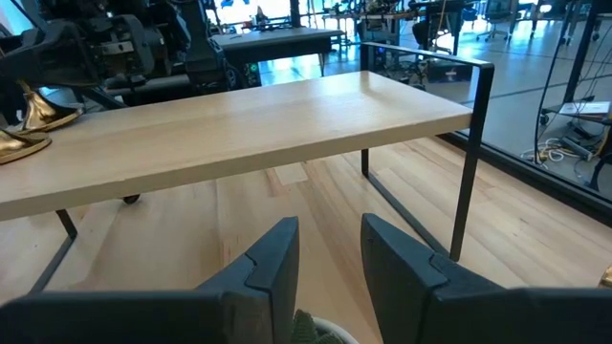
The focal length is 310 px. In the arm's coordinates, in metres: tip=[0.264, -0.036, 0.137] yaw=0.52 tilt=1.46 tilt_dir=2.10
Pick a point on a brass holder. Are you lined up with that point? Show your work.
Brass holder: pixel (20, 144)
Going straight down, the gripper lands: below the picture
Offset right in the picture ≈ -0.229 m
Offset up in the picture ≈ 0.130 m
Picture right, in the arm's axes = (cos(yaw), sin(yaw)) = (cos(0.52), sin(0.52)) = (0.868, 0.497)
Picture up, in the arm's axes = (-sin(yaw), cos(yaw)) = (-0.497, 0.868)
Move = offset right * picture right + offset up * picture up = -0.229 * (0.868, 0.497) + 0.130 * (-0.497, 0.868) = (-0.263, -0.001) m
Target = tip + move = (0.264, -0.036) + (-0.263, -0.001) = (0.001, -0.037) m
Length of the move = sqrt((-0.263)^2 + (-0.001)^2) = 0.263 m
Lined up (within 0.02 m)? 0.263 >= 0.02, so no
